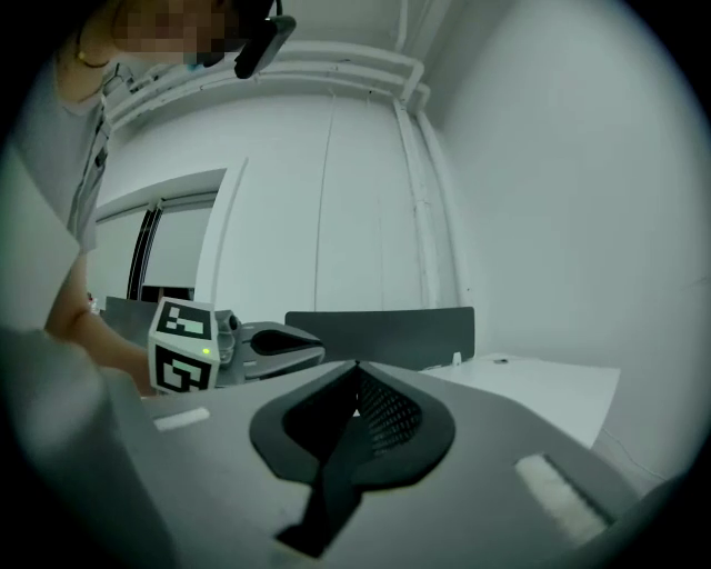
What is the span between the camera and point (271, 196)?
0.732 m

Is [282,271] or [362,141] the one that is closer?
[282,271]

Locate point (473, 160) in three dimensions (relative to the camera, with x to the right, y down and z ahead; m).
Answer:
(0.793, -0.832, 0.877)

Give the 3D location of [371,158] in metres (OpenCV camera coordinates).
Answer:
(0.076, -0.743, 0.885)

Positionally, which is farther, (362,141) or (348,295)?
(362,141)

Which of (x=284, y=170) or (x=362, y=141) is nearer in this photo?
(x=284, y=170)

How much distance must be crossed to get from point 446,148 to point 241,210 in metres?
1.534

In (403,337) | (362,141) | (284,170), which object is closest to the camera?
(403,337)

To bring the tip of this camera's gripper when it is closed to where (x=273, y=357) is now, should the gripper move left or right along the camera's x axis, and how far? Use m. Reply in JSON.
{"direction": "left", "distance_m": 0.085}

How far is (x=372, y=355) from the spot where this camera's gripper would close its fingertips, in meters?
0.523

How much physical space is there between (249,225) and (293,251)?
0.265 metres

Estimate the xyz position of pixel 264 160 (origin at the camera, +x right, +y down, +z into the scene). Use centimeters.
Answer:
(-53.4, -68.3, 75.9)

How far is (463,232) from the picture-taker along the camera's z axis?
2.598ft

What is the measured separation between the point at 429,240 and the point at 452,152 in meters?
1.009

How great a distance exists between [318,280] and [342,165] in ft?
2.207

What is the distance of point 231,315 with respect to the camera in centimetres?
16.1

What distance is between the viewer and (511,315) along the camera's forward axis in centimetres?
69.0

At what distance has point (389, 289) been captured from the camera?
30.02 inches

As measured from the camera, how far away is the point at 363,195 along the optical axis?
826 mm

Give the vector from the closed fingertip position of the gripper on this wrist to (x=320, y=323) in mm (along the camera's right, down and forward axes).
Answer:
(-127, 97, 458)

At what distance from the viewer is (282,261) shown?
27.23 inches

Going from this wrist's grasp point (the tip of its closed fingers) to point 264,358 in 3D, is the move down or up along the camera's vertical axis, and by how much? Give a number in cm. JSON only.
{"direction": "down", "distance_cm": 2.9}

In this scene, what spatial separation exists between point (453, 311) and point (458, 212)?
55.5 cm

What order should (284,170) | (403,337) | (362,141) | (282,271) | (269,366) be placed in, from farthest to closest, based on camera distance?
(362,141) > (284,170) > (282,271) > (403,337) > (269,366)

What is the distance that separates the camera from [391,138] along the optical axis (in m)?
0.956

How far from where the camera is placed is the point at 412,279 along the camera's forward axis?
31.29 inches

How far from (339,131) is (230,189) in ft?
2.521
